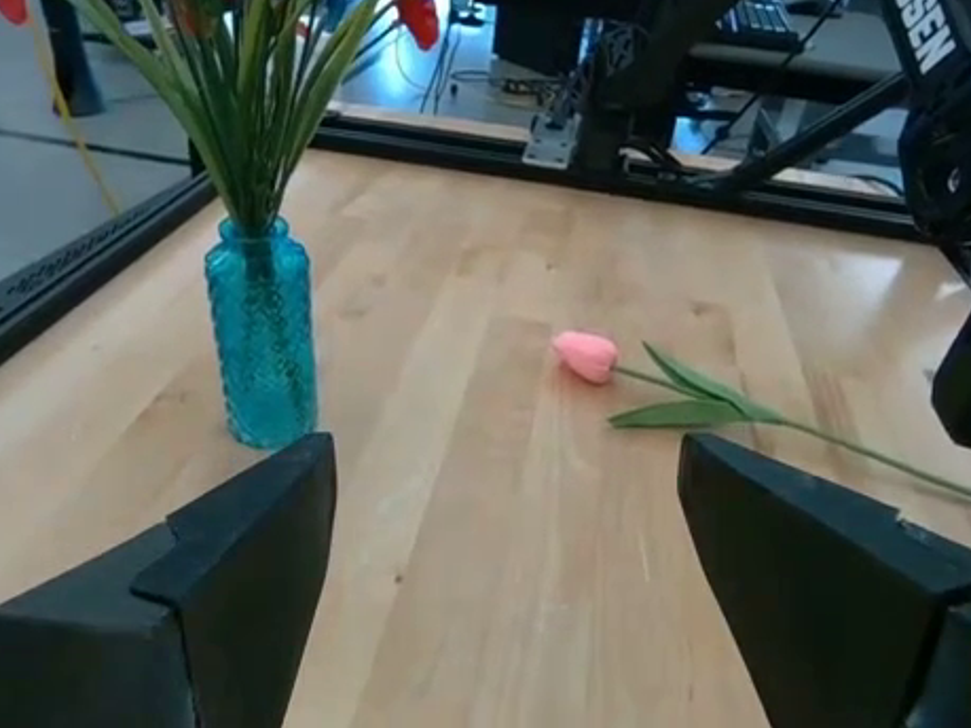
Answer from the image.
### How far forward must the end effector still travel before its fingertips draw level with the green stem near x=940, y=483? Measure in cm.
27.3 cm

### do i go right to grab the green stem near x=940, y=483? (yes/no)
Yes

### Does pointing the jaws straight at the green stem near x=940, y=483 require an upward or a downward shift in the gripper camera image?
Down

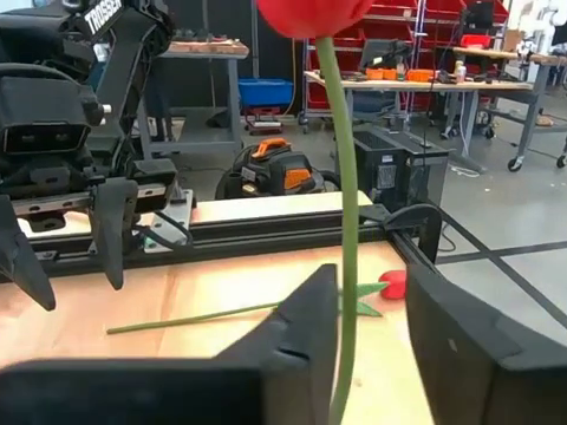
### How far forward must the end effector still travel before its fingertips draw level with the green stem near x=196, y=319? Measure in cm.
23.0 cm

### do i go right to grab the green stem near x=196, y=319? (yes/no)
No

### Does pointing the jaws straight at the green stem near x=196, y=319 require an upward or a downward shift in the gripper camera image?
Down

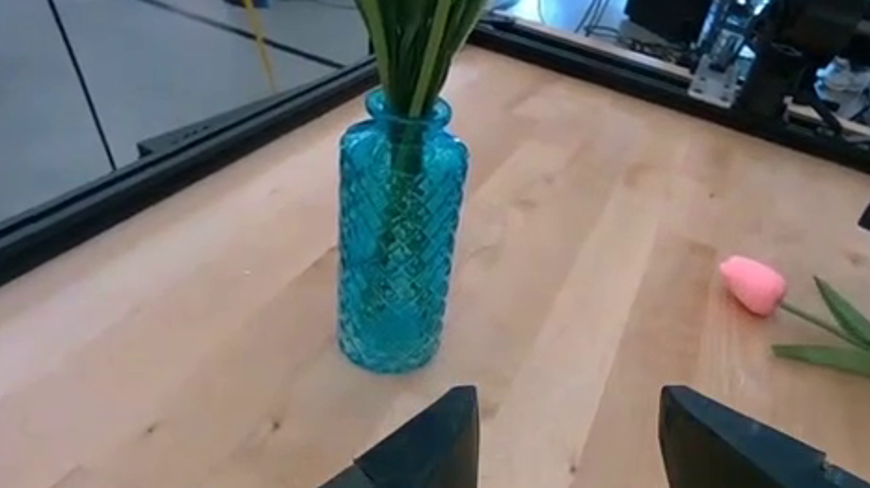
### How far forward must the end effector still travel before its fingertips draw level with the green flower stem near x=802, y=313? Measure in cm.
31.2 cm

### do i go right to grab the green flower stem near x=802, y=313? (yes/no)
Yes

